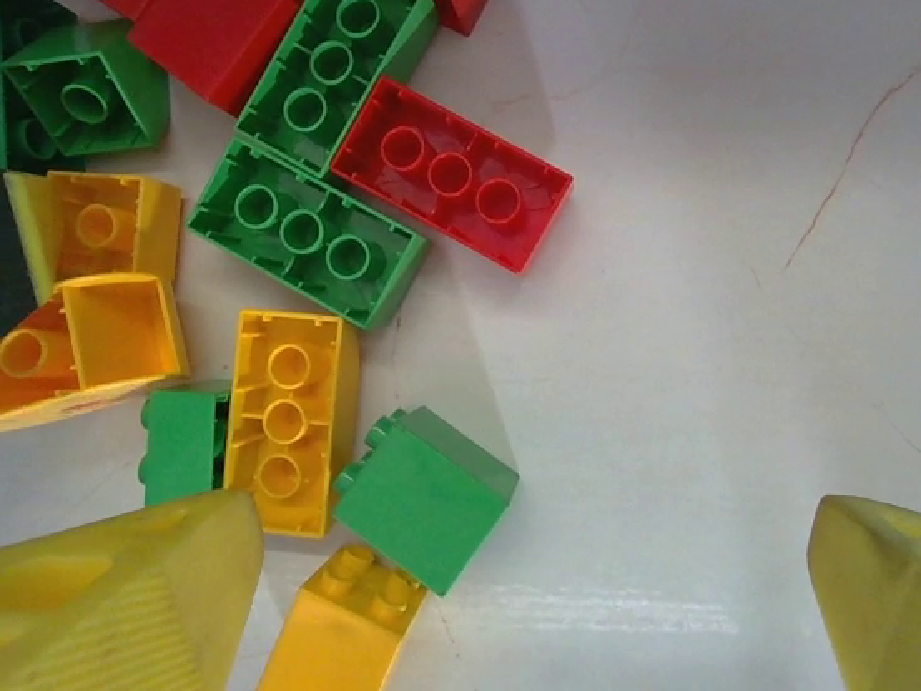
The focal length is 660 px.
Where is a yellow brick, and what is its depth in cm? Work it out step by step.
Location: (349, 620)
Edge pixels: (292, 609), (397, 657)
Size in the image = √((397 - 292)² + (657 - 609)²) = 115 px
Physical size ≈ 3.1 cm
Distance = focal length · physical size / size in the image = 660 · 3.1 / 115 = 17.8 cm
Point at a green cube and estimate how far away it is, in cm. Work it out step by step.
Location: (426, 495)
Edge pixels: (366, 454), (484, 538)
Size in the image = √((484 - 366)² + (538 - 454)²) = 145 px
Physical size ≈ 3.9 cm
Distance = focal length · physical size / size in the image = 660 · 3.9 / 145 = 17.8 cm
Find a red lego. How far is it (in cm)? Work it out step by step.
Location: (441, 168)
Edge pixels: (356, 122), (547, 226)
Size in the image = √((547 - 356)² + (226 - 122)²) = 217 px
Physical size ≈ 6.3 cm
Distance = focal length · physical size / size in the image = 660 · 6.3 / 217 = 19.2 cm
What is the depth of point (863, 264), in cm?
19.7
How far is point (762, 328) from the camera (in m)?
0.199
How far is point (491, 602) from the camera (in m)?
0.203
